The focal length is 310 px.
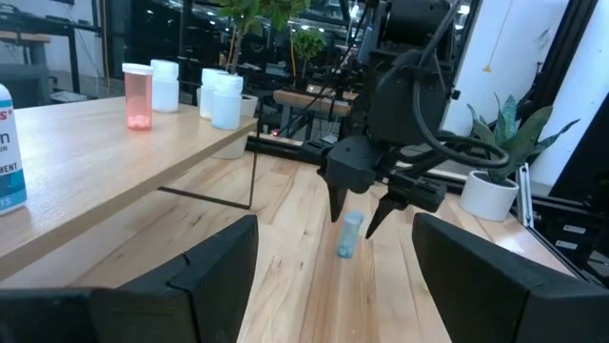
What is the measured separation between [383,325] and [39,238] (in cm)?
30.0

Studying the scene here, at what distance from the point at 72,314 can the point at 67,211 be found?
0.522 ft

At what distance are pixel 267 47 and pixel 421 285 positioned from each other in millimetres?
3026

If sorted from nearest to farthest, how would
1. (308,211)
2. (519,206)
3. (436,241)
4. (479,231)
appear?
(436,241) → (308,211) → (479,231) → (519,206)

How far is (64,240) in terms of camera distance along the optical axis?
0.151m

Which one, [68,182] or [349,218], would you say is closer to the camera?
[68,182]

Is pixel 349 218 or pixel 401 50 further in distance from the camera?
pixel 349 218

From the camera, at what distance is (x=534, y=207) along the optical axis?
73.1cm

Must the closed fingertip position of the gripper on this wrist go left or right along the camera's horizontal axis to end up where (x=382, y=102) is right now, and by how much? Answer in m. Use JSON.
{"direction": "right", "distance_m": 0.053}

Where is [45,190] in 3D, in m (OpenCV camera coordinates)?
(-0.151, 0.009, 0.175)

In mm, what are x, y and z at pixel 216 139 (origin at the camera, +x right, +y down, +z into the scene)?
(-95, -37, 323)

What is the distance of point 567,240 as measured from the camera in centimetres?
72.7

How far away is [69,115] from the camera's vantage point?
1.022 ft

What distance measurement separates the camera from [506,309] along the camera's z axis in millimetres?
63

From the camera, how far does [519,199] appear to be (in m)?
0.665

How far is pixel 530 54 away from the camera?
135.87 inches

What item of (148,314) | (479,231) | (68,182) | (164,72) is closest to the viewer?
(148,314)

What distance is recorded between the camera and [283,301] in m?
0.329

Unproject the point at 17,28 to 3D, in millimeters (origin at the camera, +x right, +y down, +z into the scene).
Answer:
(-2619, -1323, 2765)

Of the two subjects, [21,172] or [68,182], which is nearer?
[21,172]

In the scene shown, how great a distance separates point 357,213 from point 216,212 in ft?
0.709

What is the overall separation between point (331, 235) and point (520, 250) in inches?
13.37

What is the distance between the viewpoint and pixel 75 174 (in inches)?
7.83

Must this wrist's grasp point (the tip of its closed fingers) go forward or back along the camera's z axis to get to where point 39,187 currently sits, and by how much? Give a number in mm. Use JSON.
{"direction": "forward", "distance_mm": 68}

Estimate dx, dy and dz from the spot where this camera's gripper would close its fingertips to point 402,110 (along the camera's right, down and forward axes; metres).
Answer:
(0.071, -0.074, 0.153)

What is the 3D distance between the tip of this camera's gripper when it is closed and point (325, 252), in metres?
0.331

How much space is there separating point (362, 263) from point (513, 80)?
409.1 centimetres
